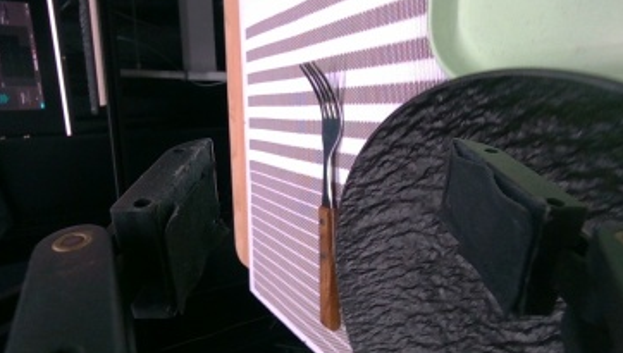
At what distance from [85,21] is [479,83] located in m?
1.433

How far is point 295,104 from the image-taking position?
12.23 inches

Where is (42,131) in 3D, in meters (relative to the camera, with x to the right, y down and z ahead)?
(-0.967, -0.161, 1.310)

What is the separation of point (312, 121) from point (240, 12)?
0.583 feet

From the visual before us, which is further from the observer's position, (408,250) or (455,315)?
(408,250)

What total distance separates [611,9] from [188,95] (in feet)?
5.247

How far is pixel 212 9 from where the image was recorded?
161.4 centimetres

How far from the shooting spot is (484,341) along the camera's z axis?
0.170 meters

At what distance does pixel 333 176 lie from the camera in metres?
0.277

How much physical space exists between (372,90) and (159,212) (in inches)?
7.03

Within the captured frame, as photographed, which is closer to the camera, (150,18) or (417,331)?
(417,331)

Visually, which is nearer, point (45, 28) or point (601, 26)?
point (601, 26)

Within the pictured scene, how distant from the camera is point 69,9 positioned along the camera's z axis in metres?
1.252

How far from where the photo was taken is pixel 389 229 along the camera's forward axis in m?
0.211

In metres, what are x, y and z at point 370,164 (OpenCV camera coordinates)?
(0.033, -0.007, 0.210)

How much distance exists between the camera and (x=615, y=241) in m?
0.066

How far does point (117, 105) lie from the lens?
112.5cm
